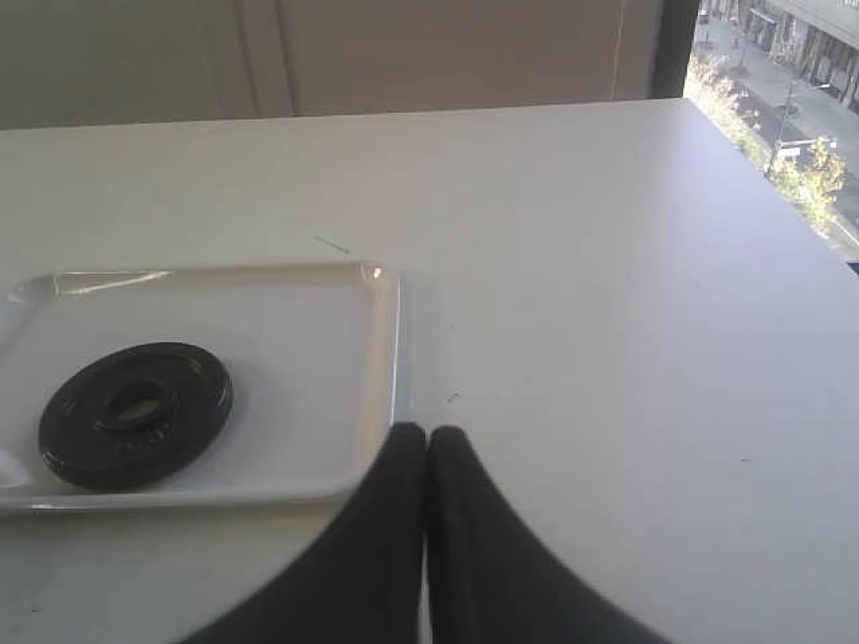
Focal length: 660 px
<question>Please determine the vector pointing from the gripper's fingertips to the black disc, with components in millimetres along the camera axes (x forward, y left, z up).</question>
<answer>(239, 155, -32)</answer>
